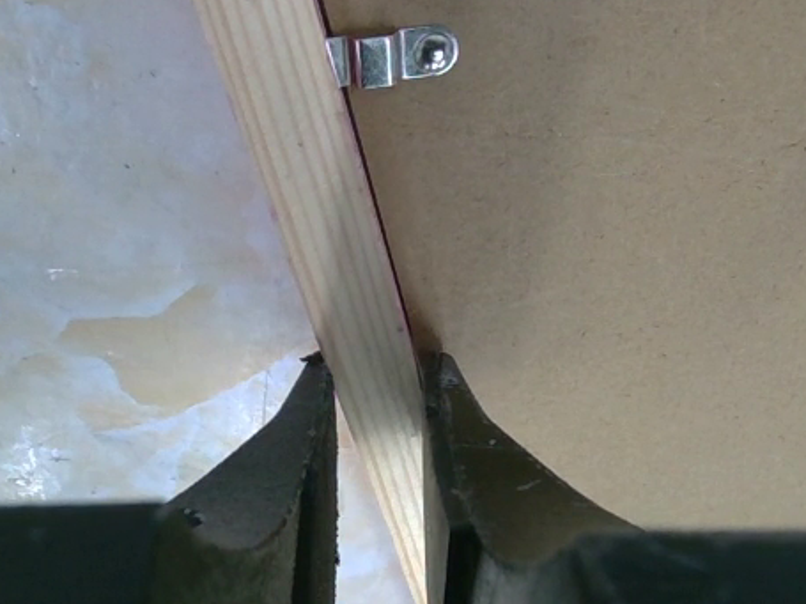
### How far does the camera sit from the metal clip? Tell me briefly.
0.122 meters from the camera.

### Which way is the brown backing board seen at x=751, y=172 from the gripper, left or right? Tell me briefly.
It's right for the brown backing board seen at x=751, y=172.

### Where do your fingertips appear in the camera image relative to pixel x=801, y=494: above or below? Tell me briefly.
In the camera image, the fingertips are above pixel x=801, y=494.

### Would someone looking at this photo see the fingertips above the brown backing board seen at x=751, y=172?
No.

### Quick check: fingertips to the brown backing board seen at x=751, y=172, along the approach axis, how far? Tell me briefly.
0.023 meters more.

